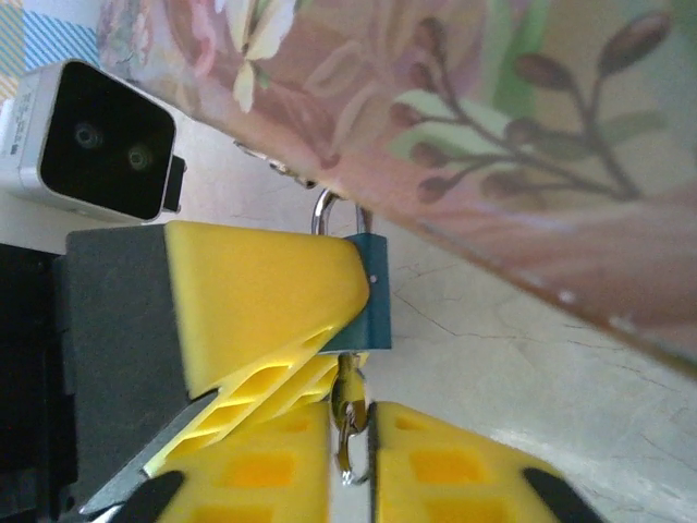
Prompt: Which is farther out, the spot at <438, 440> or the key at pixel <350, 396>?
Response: The key at pixel <350, 396>.

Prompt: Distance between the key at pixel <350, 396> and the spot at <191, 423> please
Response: 1.4 inches.

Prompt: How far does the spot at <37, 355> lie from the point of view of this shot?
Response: 4.0 inches.

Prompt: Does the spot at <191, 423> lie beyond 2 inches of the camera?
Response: Yep.

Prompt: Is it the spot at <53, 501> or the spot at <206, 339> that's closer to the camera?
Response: The spot at <206, 339>.

